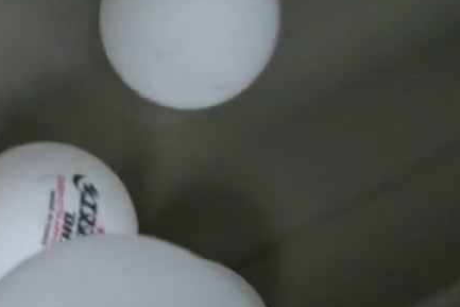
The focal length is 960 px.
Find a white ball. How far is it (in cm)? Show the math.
Pixel: (189, 16)
Endpoints: (100, 18), (279, 18)
Size in the image = 279 - 100 = 179 px
Actual size ≈ 3.9 cm
Distance from the camera = focal length * actual size / size in the image = 960 * 3.9 / 179 = 20.9 cm
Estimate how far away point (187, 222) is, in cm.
23.5
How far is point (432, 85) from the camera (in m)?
0.243
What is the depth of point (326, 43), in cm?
24.0
